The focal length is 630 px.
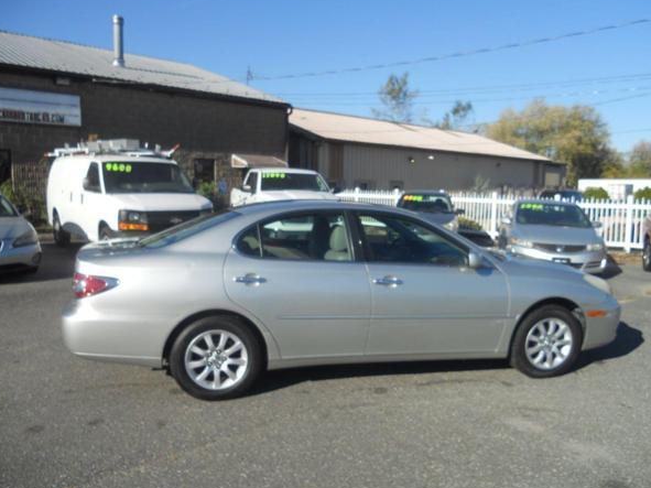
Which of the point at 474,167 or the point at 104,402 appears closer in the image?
the point at 104,402

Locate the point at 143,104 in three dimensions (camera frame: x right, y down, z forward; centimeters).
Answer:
(-628, -484, 2197)

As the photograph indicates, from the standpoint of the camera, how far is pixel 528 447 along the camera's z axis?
13.3ft

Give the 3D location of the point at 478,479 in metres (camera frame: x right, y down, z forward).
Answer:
(0.88, 1.36, 3.62)

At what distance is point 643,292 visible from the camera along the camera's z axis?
10.0m

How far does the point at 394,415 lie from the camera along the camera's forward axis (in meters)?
4.54

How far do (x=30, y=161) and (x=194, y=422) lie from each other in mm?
16970

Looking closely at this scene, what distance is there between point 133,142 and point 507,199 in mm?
10216

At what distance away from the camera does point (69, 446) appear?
4.00m

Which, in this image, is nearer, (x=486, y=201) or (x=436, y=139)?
(x=486, y=201)

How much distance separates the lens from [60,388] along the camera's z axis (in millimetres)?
5045

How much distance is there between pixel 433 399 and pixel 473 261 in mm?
1147

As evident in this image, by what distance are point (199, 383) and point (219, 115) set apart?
2074cm

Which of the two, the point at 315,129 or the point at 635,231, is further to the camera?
the point at 315,129

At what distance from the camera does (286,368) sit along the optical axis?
510 centimetres

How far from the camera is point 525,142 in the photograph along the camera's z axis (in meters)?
67.9

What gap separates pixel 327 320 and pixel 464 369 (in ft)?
5.02

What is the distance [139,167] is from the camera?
1220 centimetres

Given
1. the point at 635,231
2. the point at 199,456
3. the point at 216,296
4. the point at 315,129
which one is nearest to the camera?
the point at 199,456

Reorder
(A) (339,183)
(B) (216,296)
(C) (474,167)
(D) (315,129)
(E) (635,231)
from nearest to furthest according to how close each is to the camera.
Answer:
(B) (216,296)
(E) (635,231)
(A) (339,183)
(D) (315,129)
(C) (474,167)

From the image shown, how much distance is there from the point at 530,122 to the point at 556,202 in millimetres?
58997

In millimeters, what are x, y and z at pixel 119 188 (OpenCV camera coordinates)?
(-3825, -1023, 11799)

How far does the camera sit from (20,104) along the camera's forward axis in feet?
61.0
